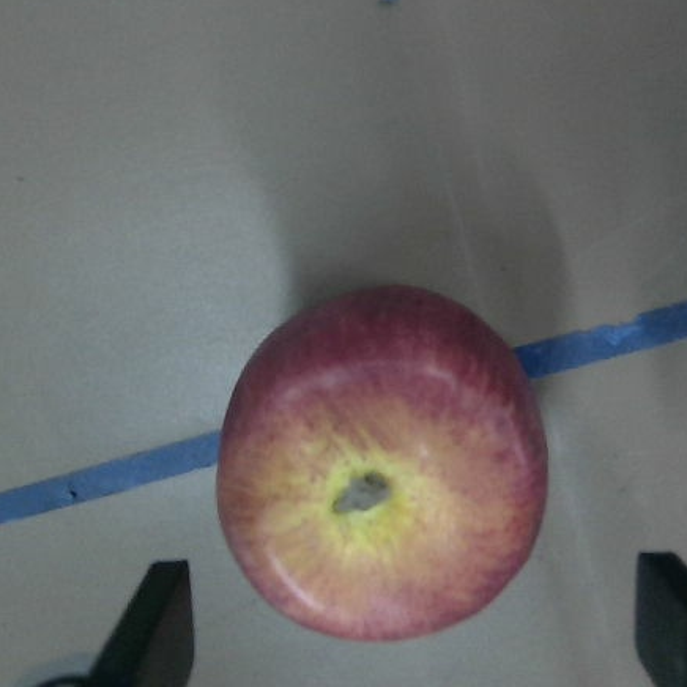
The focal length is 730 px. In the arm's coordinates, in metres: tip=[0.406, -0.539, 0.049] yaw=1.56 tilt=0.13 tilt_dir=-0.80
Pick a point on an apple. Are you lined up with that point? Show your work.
Apple: pixel (380, 489)
Spot straight below the gripper: (410, 577)
Gap right in the picture: about -0.005 m
Gap up in the picture: about 0.027 m
Picture right, in the arm's axes = (cos(yaw), sin(yaw)) = (cos(1.56), sin(1.56)) = (0.011, 1.000)
Picture up, in the arm's axes = (-sin(yaw), cos(yaw)) = (-1.000, 0.011)
Move = gap right * picture right + gap up * picture up = -0.005 * (0.011, 1.000) + 0.027 * (-1.000, 0.011) = (-0.027, -0.005) m
Target = tip + move = (0.406, -0.539) + (-0.027, -0.005) = (0.379, -0.544) m
Length of the move = sqrt((-0.027)^2 + (-0.005)^2) = 0.027 m
Lined up (within 0.02 m)? 0.027 >= 0.02, so no
